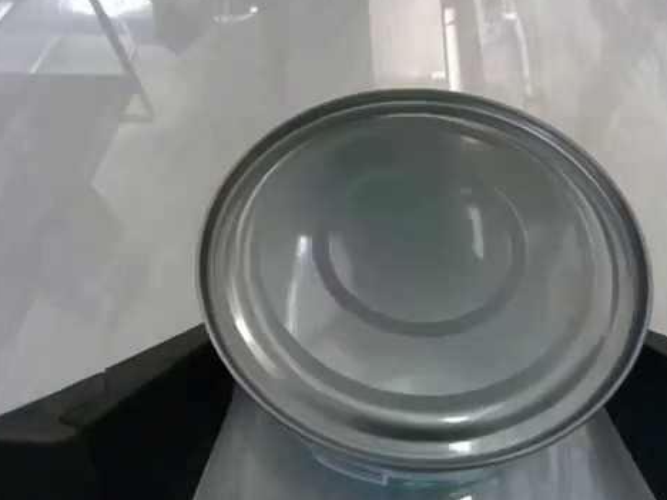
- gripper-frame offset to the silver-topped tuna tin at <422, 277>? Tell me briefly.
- Roughly 0.0 centimeters right, 1.8 centimeters up and 0.9 centimeters back.
